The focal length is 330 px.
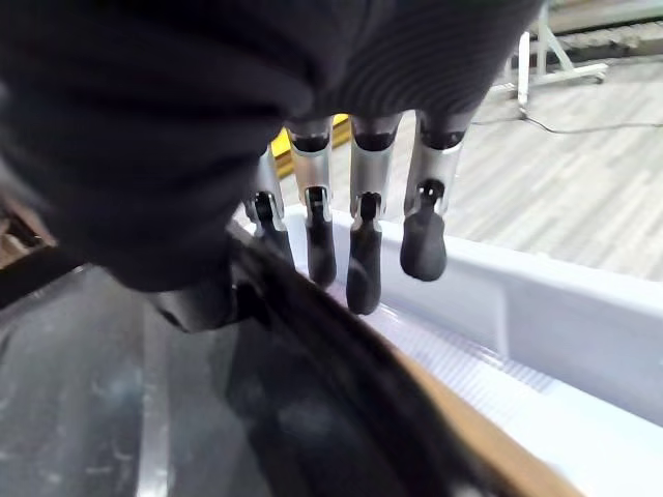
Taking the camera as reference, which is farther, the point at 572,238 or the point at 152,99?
the point at 572,238

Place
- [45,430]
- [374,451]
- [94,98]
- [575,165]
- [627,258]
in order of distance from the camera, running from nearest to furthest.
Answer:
[94,98], [374,451], [45,430], [627,258], [575,165]

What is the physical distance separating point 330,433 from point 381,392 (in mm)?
18

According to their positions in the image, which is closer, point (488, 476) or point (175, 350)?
point (488, 476)

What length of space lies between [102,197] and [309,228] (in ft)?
0.345

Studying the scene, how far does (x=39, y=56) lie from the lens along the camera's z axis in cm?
4.8

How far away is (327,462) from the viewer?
0.079m

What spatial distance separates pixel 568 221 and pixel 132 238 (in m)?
1.054

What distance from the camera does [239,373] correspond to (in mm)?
105

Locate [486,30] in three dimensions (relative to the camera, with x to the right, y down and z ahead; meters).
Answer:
(0.033, -0.045, 0.062)

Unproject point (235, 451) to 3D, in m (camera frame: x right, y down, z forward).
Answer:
(-0.023, 0.054, 0.094)

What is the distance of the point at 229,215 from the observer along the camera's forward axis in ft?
0.221

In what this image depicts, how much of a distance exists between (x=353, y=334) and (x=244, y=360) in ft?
0.133

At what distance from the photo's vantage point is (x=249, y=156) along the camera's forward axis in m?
0.061

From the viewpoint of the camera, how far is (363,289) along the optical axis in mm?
140

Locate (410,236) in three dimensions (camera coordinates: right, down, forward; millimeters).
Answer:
(36, -11, 123)

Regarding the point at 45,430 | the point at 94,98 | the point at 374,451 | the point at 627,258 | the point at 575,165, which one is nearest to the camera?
the point at 94,98

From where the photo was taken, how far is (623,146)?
990 millimetres

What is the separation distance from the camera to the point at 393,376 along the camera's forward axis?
0.078 meters

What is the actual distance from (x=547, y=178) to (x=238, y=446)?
1.212 metres

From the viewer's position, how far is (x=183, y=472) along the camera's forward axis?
0.321 ft

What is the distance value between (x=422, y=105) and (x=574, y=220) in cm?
99.7

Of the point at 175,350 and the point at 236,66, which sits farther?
the point at 175,350
